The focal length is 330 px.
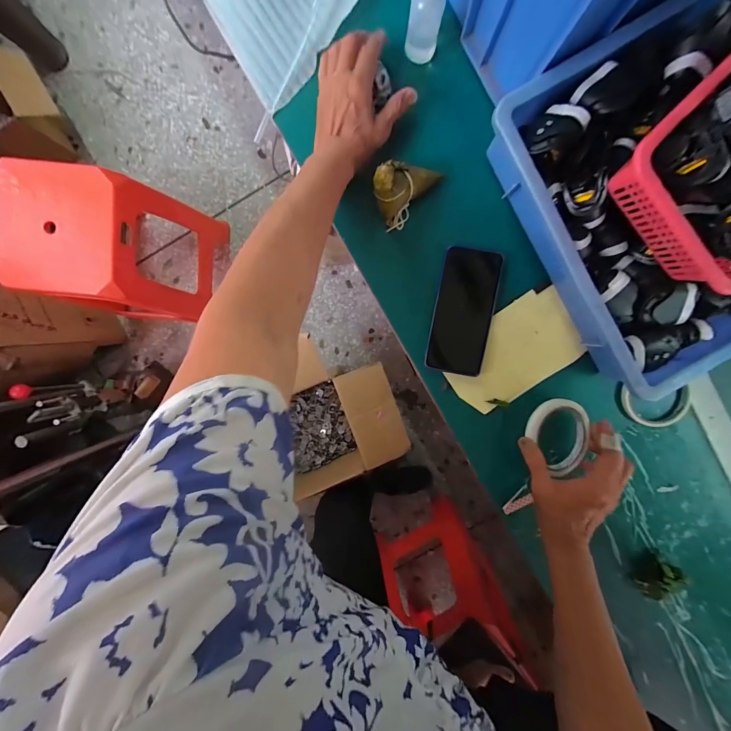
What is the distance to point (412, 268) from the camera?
0.439 m

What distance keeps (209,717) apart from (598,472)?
40.9cm

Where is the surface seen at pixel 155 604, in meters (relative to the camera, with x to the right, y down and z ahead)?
(-0.075, 0.085, 0.116)

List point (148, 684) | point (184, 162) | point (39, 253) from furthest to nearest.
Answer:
point (184, 162), point (39, 253), point (148, 684)

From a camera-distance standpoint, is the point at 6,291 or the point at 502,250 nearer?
the point at 502,250

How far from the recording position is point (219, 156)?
112.4cm

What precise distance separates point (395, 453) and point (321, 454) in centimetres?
23.6

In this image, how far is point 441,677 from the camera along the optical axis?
11.61 inches

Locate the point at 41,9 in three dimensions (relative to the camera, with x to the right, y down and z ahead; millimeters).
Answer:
(-1091, -1196, 1095)

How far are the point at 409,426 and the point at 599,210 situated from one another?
1.000 m

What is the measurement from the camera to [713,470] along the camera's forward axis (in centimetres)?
47.2

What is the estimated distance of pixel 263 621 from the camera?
6.12 inches

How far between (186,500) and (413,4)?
51.7 cm

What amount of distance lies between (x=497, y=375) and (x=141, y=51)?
62.01 inches

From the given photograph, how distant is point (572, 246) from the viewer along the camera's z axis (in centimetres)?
35.6

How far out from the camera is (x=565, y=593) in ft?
1.196

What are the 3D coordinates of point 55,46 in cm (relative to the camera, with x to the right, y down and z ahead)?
(-101.3, -103.9, 106.2)

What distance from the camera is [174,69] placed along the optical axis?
1.111 m

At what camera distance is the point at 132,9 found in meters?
1.093

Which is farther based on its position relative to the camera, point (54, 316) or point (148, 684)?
point (54, 316)

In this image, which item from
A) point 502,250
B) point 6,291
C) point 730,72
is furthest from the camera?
point 6,291

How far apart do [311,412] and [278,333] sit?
71.6 centimetres

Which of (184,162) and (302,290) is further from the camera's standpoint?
(184,162)
